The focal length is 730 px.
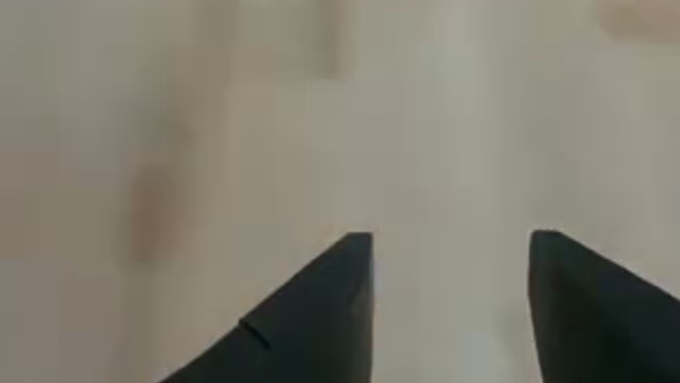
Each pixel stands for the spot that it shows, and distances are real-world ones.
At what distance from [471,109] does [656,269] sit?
0.075 metres

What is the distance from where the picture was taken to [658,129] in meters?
0.226

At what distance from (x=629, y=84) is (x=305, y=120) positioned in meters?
0.108

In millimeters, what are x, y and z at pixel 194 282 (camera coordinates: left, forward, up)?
(43, 223, -27)

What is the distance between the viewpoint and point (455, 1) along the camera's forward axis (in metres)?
0.256

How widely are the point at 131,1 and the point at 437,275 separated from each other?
0.154 metres

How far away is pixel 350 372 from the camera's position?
0.265ft

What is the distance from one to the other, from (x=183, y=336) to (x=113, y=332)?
0.021m

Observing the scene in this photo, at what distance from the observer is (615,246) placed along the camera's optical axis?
0.212 metres

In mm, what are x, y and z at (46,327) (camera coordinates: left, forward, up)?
(85, 222, -39)

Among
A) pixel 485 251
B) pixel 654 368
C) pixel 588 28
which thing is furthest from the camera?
pixel 588 28

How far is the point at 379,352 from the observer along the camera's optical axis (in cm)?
20.8

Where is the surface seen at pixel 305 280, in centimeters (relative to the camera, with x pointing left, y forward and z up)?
(0.4, 8.9, -1.0)

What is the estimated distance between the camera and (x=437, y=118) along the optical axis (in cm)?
23.7

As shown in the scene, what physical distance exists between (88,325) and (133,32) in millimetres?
106

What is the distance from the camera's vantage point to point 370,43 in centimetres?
25.2

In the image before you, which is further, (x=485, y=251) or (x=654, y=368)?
(x=485, y=251)

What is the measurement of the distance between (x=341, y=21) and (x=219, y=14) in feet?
0.147

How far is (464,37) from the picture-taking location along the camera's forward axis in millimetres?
249

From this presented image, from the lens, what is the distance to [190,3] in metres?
0.268

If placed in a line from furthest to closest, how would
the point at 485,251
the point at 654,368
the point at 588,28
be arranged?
1. the point at 588,28
2. the point at 485,251
3. the point at 654,368

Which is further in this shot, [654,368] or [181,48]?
[181,48]

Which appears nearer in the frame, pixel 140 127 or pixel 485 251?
pixel 485 251
